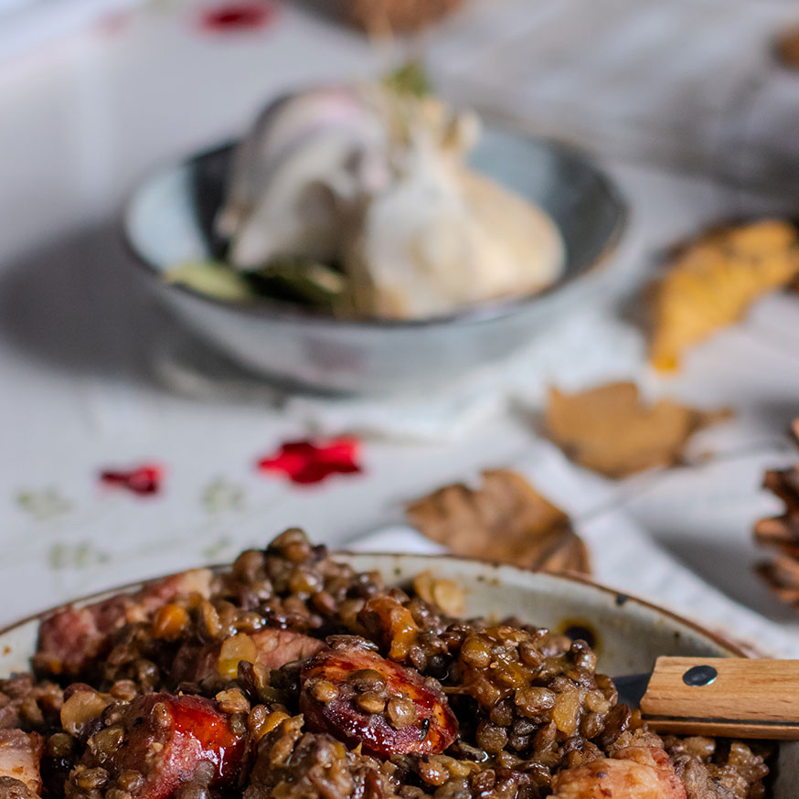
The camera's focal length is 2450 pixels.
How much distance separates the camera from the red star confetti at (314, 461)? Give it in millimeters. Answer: That's 692 mm.
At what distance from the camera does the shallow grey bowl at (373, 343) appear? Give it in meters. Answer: The camera is 0.672 m from the shallow grey bowl at (373, 343).
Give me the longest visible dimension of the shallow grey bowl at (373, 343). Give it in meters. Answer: Somewhere around 0.130 m.
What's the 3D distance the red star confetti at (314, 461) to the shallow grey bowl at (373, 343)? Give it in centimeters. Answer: Around 4.1 cm, point to point.
